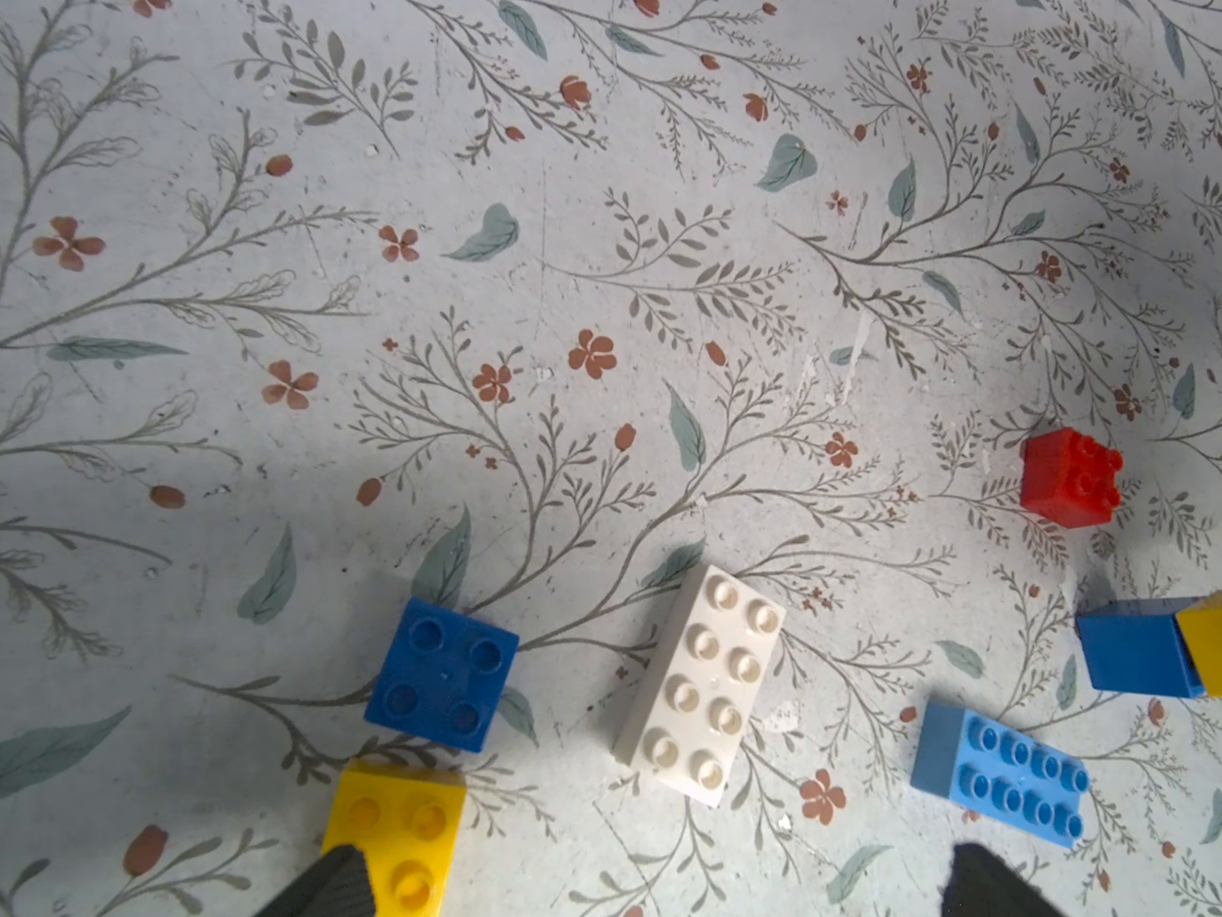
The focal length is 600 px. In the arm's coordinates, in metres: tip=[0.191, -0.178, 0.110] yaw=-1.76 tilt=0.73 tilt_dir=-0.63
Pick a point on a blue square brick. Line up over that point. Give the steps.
Blue square brick: pixel (443, 671)
Where the gripper would land: (539, 764)
Error right in the image ≈ -0.031 m
Error up in the image ≈ 0.028 m
Image right, in the arm's axes = (cos(yaw), sin(yaw)) = (cos(-1.76), sin(-1.76)) = (-0.188, -0.982)
Image up, in the arm's axes = (-sin(yaw), cos(yaw)) = (0.982, -0.188)
Move = error right × image right + error up × image up = -0.031 × (-0.188, -0.982) + 0.028 × (0.982, -0.188) = (0.033, 0.025) m
Goal = tip + move = (0.191, -0.178) + (0.033, 0.025) = (0.224, -0.153) m
Distance to move = √(0.033² + 0.025²) = 0.041 m
Lined up to begin with (within 0.02 m)? 0.041 ≥ 0.02, so no
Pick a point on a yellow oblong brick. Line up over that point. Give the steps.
Yellow oblong brick: pixel (401, 889)
Where the gripper would land: (539, 764)
Error right in the image ≈ -0.037 m
Error up in the image ≈ -0.022 m
Image right, in the arm's axes = (cos(yaw), sin(yaw)) = (cos(-1.76), sin(-1.76)) = (-0.188, -0.982)
Image up, in the arm's axes = (-sin(yaw), cos(yaw)) = (0.982, -0.188)
Move = error right × image right + error up × image up = -0.037 × (-0.188, -0.982) + (-0.022) × (0.982, -0.188) = (-0.015, 0.040) m
Goal = tip + move = (0.191, -0.178) + (-0.015, 0.040) = (0.176, -0.138) m
Distance to move = √((-0.015)² + 0.040²) = 0.043 m
Lined up to begin with (within 0.02 m)? 0.043 ≥ 0.02, so no
